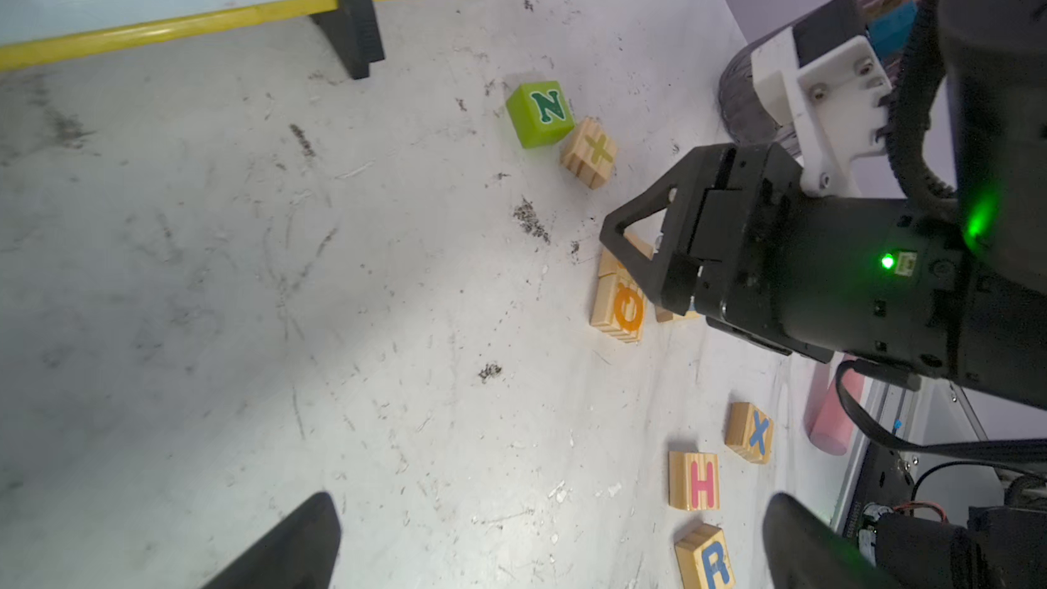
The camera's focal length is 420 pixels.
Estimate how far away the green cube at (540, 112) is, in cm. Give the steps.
Real span ≈ 3.4 cm
Opposite edges: (513, 123), (567, 103)
Span in pixels = √((567 − 513)² + (123 − 103)²) = 58 px
Distance = focal length × real span / span in pixels = 420 × 3.4 / 58 = 24.6 cm
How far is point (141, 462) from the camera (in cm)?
14.3
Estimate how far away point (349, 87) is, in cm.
20.7
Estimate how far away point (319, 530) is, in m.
0.088
